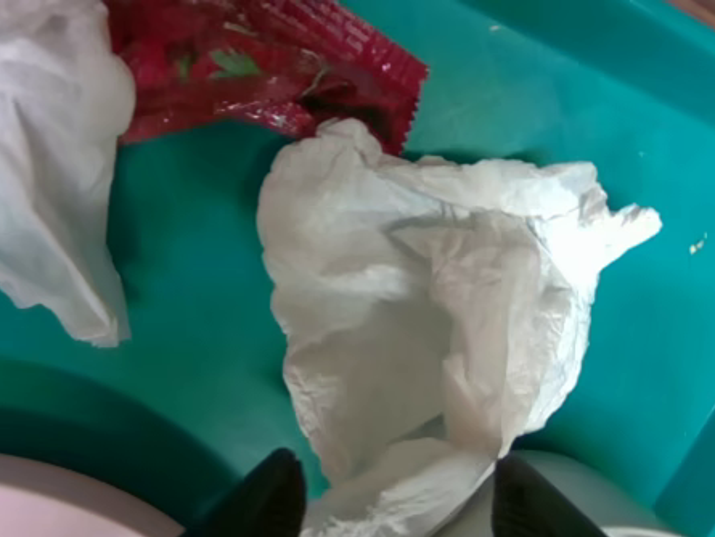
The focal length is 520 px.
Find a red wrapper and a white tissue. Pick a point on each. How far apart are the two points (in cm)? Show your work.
Red wrapper: pixel (281, 65), depth ≈ 9.2 cm
White tissue: pixel (436, 258), depth ≈ 11.0 cm
Offset across the image ≈ 4.4 cm
Depth offset = 11.0 - 9.2 = 1.8 cm
Straight-line distance = sqrt(offset across the image^2 + depth offset^2) = sqrt(4.4^2 + 1.8^2) = 4.8 cm
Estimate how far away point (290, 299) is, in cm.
11.4
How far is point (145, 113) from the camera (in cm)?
9.7
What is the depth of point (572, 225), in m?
0.119
